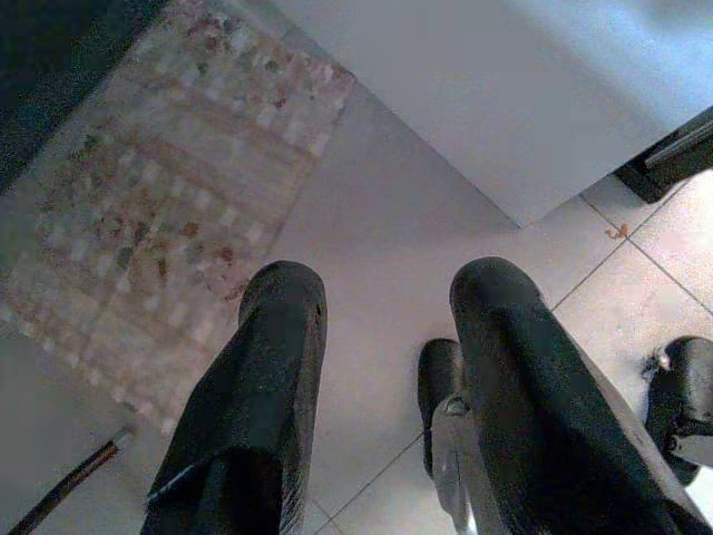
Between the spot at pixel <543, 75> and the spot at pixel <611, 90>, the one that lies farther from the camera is the spot at pixel <543, 75>.
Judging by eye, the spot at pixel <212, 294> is 26.8 inches from the camera.
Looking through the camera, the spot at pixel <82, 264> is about 28.3 inches away.
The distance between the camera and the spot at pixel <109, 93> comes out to 28.6 inches.
